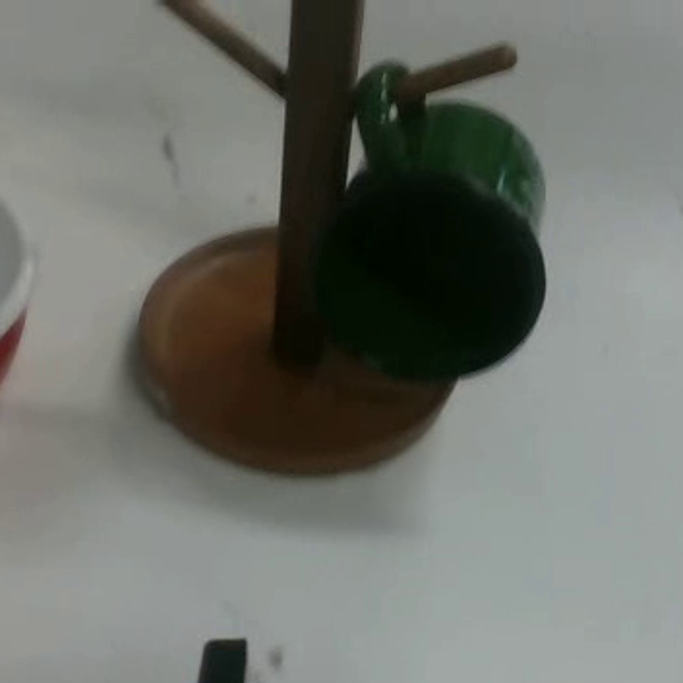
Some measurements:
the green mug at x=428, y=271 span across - 0.077 m
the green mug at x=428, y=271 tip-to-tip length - 0.109 m
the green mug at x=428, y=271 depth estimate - 0.458 m
